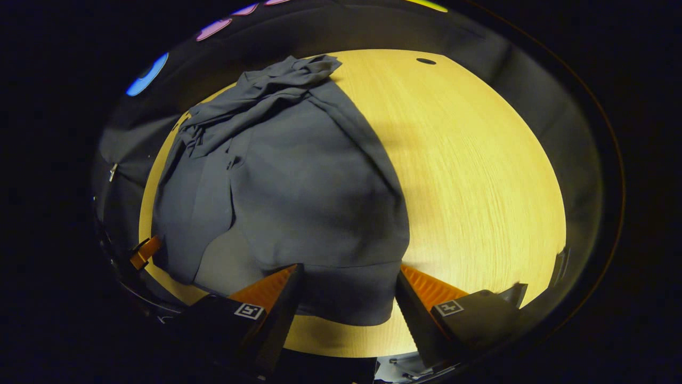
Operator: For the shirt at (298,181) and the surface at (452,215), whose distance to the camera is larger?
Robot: shirt at (298,181)
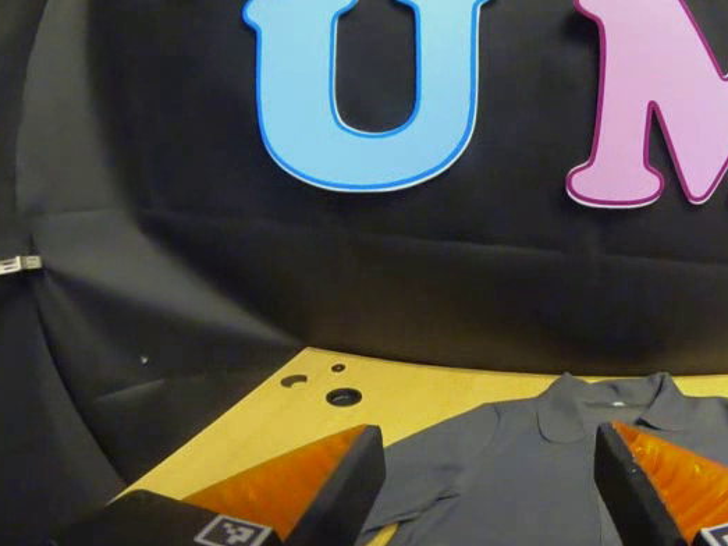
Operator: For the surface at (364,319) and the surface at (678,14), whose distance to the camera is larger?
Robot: surface at (364,319)
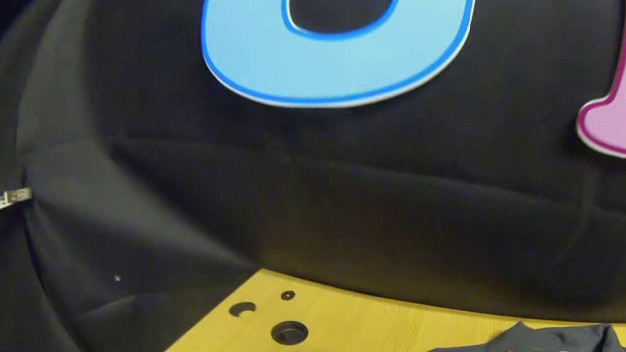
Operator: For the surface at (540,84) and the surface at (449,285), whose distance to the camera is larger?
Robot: surface at (449,285)
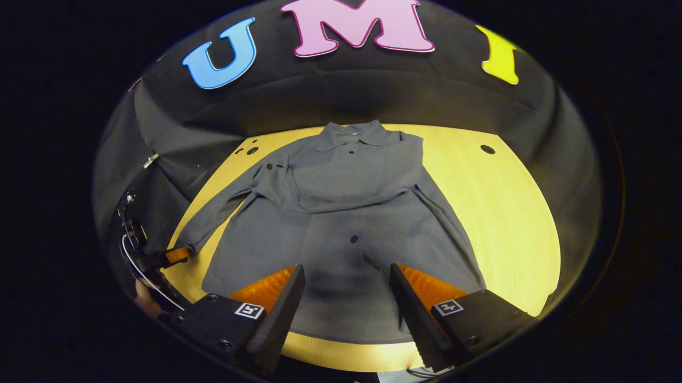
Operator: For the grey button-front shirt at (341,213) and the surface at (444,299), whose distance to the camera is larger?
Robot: grey button-front shirt at (341,213)
